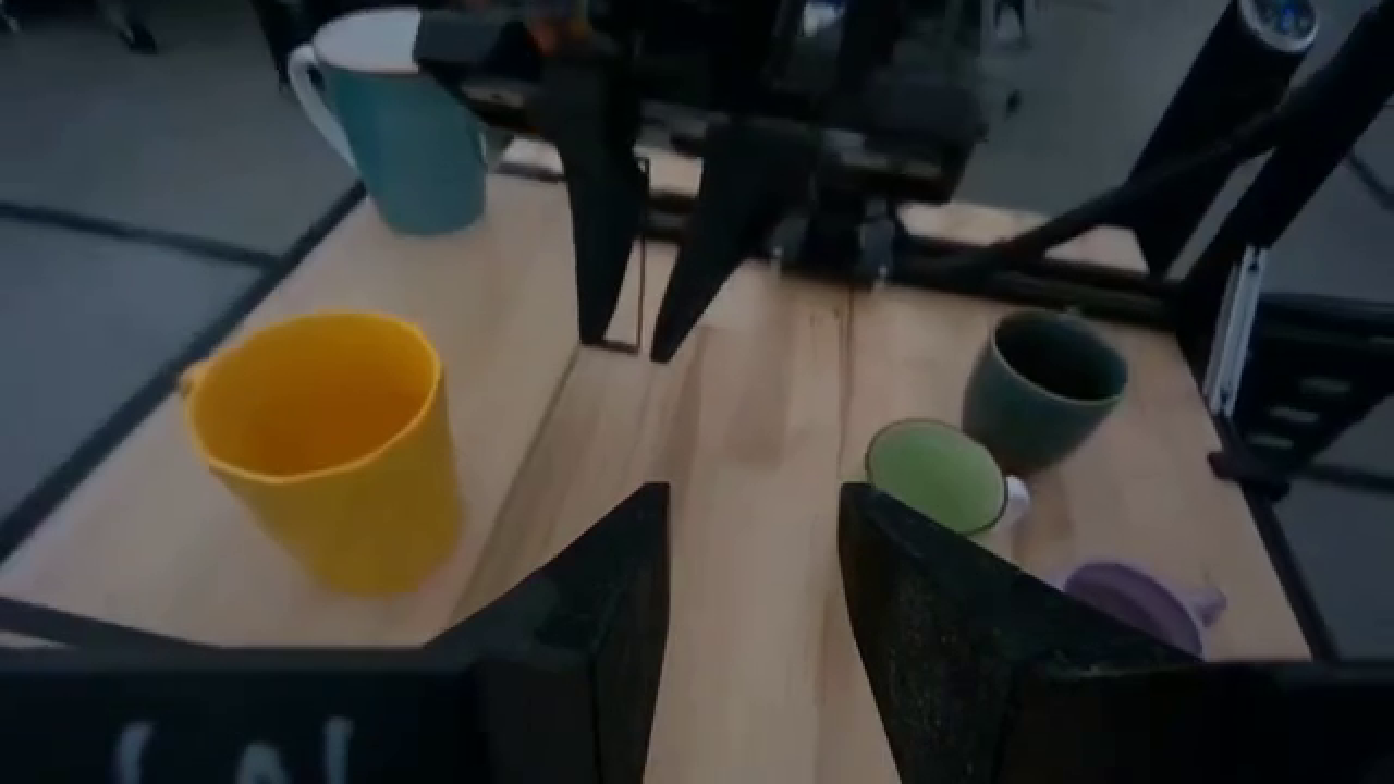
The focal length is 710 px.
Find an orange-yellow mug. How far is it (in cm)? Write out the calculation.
Location: (316, 417)
Edge pixels: (303, 316), (340, 588)
Apparent span = sqrt((340 - 303)^2 + (588 - 316)^2) = 275 px
True span: about 11.4 cm
Distance from the camera = focal length * true span / apparent span = 710 * 11.4 / 275 = 29.4 cm
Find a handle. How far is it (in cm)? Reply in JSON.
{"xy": [301, 83], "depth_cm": 46.8}
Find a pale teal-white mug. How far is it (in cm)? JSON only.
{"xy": [388, 118], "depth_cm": 41.6}
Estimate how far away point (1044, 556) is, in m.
0.523
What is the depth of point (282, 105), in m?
2.608
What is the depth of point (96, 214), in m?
2.084
